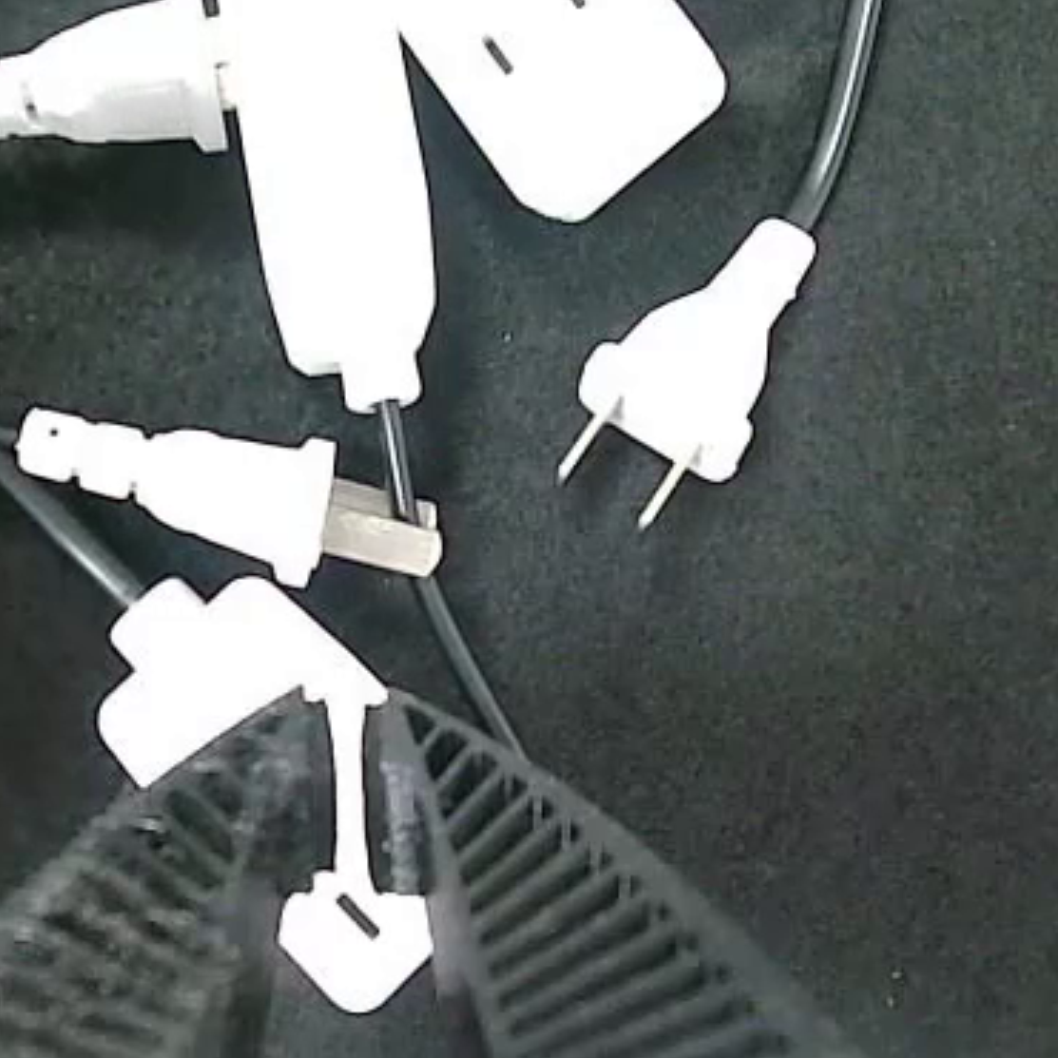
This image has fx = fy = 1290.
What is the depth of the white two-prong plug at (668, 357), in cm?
17.5
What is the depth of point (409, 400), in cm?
16.7
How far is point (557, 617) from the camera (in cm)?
18.1
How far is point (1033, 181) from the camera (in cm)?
19.8
